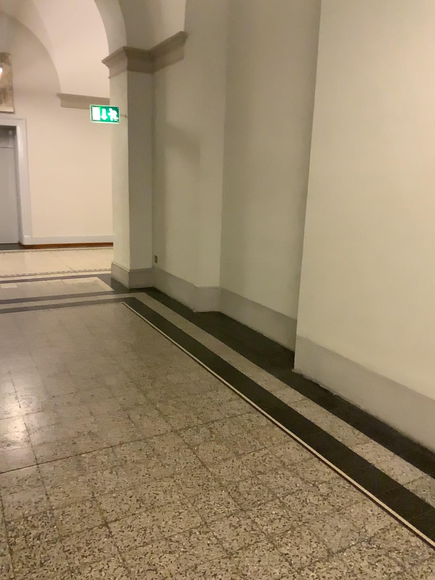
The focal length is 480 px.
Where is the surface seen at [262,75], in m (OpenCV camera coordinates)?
(0.43, -1.96, 4.52)

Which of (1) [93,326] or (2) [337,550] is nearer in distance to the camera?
(2) [337,550]

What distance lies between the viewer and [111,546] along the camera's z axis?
6.66 ft

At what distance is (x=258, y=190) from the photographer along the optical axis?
477 cm

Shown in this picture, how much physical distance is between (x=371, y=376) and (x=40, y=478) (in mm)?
2126

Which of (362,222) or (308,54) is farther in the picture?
(308,54)

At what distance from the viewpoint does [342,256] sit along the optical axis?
3432 mm

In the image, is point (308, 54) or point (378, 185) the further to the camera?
point (308, 54)

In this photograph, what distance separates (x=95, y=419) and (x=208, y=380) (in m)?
0.97

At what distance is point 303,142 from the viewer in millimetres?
4109

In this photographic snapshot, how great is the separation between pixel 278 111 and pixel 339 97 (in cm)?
111

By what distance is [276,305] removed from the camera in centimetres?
463

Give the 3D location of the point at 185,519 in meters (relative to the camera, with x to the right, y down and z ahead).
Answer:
(-0.14, 1.08, 2.20)

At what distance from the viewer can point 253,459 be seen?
8.81 feet

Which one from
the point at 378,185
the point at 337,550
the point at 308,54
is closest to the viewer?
the point at 337,550

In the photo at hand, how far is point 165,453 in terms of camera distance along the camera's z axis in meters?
2.72

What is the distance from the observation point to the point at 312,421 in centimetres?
313

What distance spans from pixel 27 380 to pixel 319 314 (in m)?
2.27

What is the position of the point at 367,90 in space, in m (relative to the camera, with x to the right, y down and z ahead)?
(0.96, -1.23, 3.08)

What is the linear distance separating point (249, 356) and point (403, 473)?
5.99 feet

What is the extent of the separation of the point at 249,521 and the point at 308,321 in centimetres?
197

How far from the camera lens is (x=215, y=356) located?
4180 millimetres

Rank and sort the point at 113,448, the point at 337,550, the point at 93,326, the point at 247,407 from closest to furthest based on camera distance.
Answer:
1. the point at 337,550
2. the point at 113,448
3. the point at 247,407
4. the point at 93,326
